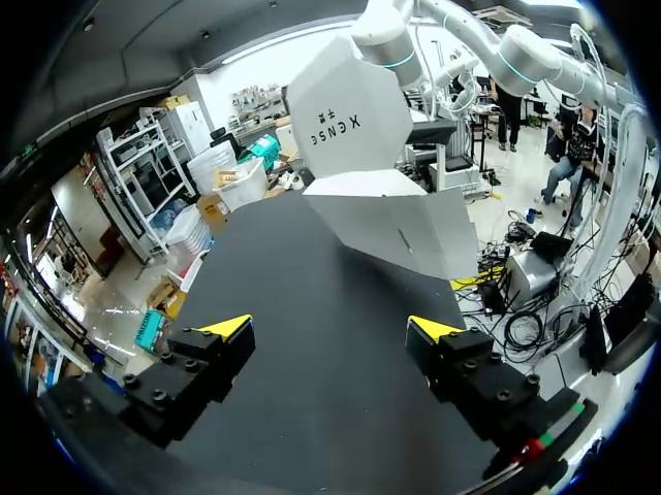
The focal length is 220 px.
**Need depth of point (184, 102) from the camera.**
2.99 m.

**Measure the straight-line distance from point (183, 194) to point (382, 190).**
4.03 m.

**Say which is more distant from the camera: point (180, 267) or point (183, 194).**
Point (183, 194).

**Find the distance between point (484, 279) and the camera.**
1.03 m.

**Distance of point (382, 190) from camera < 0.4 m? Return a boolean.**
True

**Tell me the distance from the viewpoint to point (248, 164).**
1.48 m.

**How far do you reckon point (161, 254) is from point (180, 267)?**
1.23 m.

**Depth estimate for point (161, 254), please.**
2.53 m.

